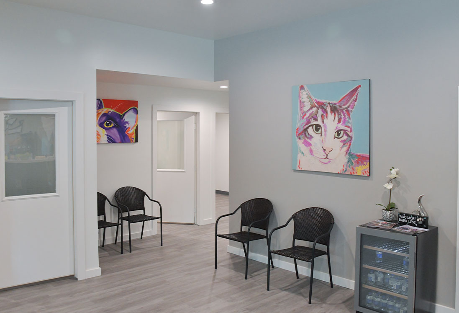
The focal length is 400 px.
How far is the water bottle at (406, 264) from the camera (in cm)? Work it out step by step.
Endpoints: (406, 257), (405, 269)
Real span: about 9.7 cm
Span in pixels = sqrt((406 - 405)^2 + (269 - 257)^2) = 12 px
Distance from the camera = focal length * real span / span in pixels = 400 * 9.7 / 12 = 323.3 cm
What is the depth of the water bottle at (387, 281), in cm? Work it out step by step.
Endpoints: (387, 273), (385, 287)
Real span: about 11.4 cm
Span in pixels = sqrt((387 - 385)^2 + (287 - 273)^2) = 14 px
Distance from the camera = focal length * real span / span in pixels = 400 * 11.4 / 14 = 325.7 cm
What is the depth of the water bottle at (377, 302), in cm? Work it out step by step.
Endpoints: (376, 294), (374, 309)
Real span: about 12.5 cm
Span in pixels = sqrt((376 - 374)^2 + (309 - 294)^2) = 15 px
Distance from the camera = focal length * real span / span in pixels = 400 * 12.5 / 15 = 333.3 cm
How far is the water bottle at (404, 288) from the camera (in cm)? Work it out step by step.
Endpoints: (405, 278), (404, 295)
Real span: about 13.0 cm
Span in pixels = sqrt((405 - 404)^2 + (295 - 278)^2) = 17 px
Distance from the camera = focal length * real span / span in pixels = 400 * 13.0 / 17 = 305.9 cm
